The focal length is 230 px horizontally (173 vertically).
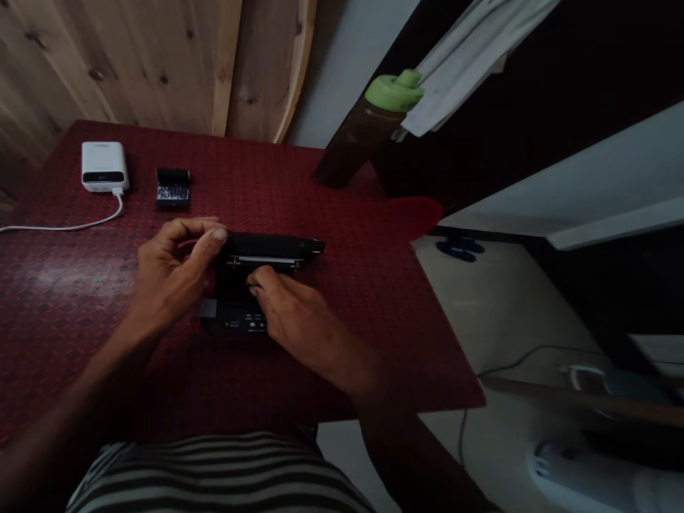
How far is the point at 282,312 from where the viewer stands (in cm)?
19.1

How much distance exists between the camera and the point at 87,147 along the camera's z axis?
0.274 m

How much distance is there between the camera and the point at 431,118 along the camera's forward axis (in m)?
0.753

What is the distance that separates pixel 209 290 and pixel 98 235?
0.808 ft

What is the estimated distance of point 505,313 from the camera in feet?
6.366

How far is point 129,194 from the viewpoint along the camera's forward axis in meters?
0.305

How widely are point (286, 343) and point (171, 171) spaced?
1.431 ft

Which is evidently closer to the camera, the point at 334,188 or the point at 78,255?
the point at 78,255

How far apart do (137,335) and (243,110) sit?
70.3 centimetres

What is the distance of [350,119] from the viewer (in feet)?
1.426

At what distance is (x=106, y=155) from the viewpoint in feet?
0.930

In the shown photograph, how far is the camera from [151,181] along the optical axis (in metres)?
0.339

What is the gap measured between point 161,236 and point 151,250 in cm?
2.1

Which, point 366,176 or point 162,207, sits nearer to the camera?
point 162,207

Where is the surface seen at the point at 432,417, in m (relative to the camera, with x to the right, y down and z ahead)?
(0.355, 0.928, 1.227)

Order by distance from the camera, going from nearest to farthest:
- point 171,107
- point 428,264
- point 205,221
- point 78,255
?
point 205,221 < point 78,255 < point 171,107 < point 428,264

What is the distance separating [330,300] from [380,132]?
401mm

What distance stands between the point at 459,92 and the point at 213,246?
2.732 feet

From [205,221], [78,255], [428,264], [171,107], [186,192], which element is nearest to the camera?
[205,221]

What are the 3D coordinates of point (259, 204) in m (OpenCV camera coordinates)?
(-0.157, -0.138, 0.430)

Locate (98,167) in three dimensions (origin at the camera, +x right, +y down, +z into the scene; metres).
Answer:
(-0.399, -0.205, 0.269)

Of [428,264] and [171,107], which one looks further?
[428,264]

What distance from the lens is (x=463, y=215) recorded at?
1708 millimetres
